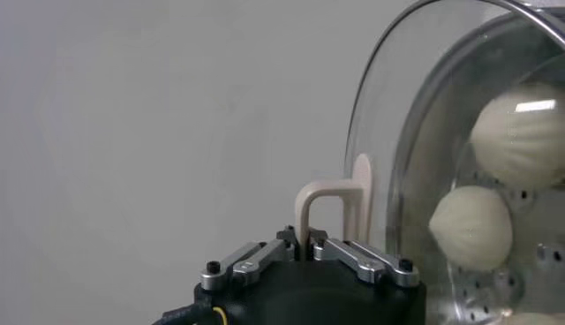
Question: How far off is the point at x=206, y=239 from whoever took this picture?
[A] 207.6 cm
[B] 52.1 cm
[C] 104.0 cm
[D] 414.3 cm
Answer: B

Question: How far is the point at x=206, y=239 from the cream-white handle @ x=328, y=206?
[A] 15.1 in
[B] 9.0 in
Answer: B

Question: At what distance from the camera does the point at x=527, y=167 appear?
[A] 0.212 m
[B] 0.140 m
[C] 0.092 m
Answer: A

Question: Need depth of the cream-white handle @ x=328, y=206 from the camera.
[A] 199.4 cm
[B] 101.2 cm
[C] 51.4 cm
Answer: C

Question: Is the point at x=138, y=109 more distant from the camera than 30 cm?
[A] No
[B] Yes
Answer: B

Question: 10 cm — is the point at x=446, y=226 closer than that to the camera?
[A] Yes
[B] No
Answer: B

